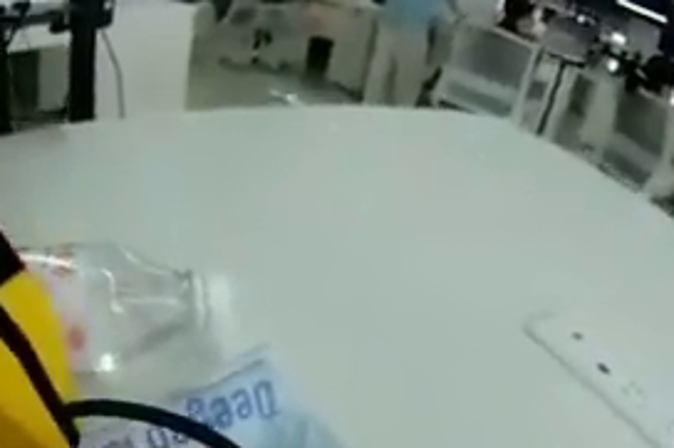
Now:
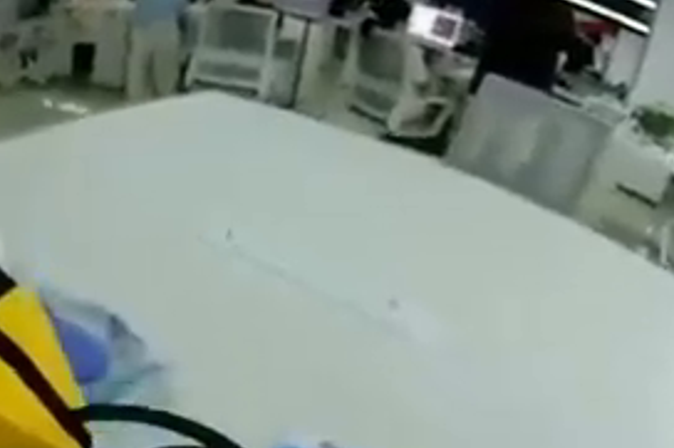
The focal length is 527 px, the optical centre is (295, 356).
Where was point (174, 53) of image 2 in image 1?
[420, 67]
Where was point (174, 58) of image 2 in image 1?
[420, 72]
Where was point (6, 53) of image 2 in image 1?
[239, 30]
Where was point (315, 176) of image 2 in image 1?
[666, 280]
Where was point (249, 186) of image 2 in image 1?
[600, 277]
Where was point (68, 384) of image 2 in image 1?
moved
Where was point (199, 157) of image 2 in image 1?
[522, 207]
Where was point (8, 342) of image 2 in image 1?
moved
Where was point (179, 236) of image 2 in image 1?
[535, 353]
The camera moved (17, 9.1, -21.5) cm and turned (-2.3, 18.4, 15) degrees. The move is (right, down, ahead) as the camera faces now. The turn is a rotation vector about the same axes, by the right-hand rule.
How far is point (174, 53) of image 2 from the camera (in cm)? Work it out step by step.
Same point in image 1: (420, 67)
Lens distortion: too large to triangulate
Depth ≈ 317.1 cm
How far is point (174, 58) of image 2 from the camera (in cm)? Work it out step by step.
Same point in image 1: (420, 72)
Lens distortion: too large to triangulate
Depth ≈ 319.2 cm
